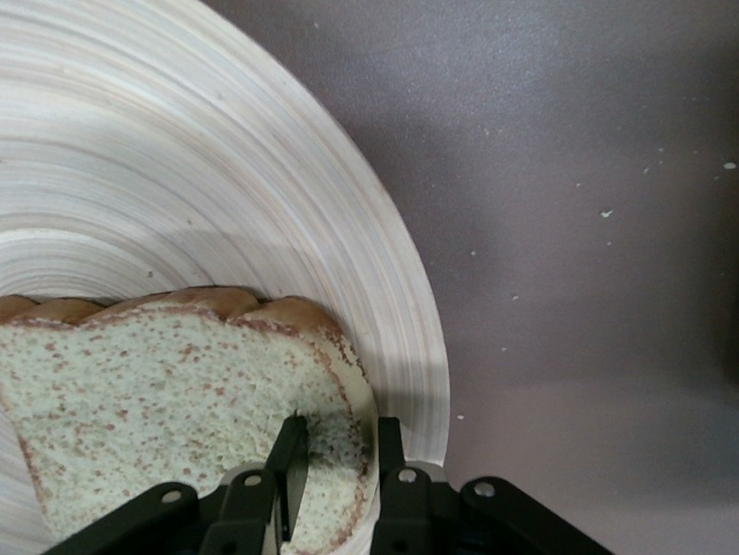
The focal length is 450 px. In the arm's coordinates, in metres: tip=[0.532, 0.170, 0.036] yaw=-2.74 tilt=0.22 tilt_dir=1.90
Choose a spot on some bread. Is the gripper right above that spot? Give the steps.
Bread: at (132, 396)
Where the gripper would land: (342, 442)
Gap right in the picture ≈ -0.073 m
Gap up in the picture ≈ 0.023 m
Picture right, in the arm's axes = (cos(yaw), sin(yaw)) = (cos(-2.74), sin(-2.74)) = (-0.920, -0.391)
Picture up, in the arm's axes = (-sin(yaw), cos(yaw)) = (0.391, -0.920)
Move = gap right × picture right + gap up × picture up = -0.073 × (-0.920, -0.391) + 0.023 × (0.391, -0.920) = (0.076, 0.007) m
Goal = tip + move = (0.532, 0.170) + (0.076, 0.007) = (0.608, 0.177) m
Distance to move = √(0.076² + 0.007²) = 0.076 m
Lined up (within 0.02 m)? 0.076 ≥ 0.02, so no
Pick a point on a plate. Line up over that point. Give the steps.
Plate: at (170, 162)
Where the gripper would land: (342, 442)
Gap right in the picture ≈ -0.055 m
Gap up in the picture ≈ 0.099 m
Picture right, in the arm's axes = (cos(yaw), sin(yaw)) = (cos(-2.74), sin(-2.74)) = (-0.920, -0.391)
Picture up, in the arm's axes = (-sin(yaw), cos(yaw)) = (0.391, -0.920)
Move = gap right × picture right + gap up × picture up = -0.055 × (-0.920, -0.391) + 0.099 × (0.391, -0.920) = (0.089, -0.070) m
Goal = tip + move = (0.532, 0.170) + (0.089, -0.070) = (0.621, 0.100) m
Distance to move = √(0.089² + (-0.070)²) = 0.113 m
Lined up already (within 0.02 m)? 0.113 ≥ 0.02, so no
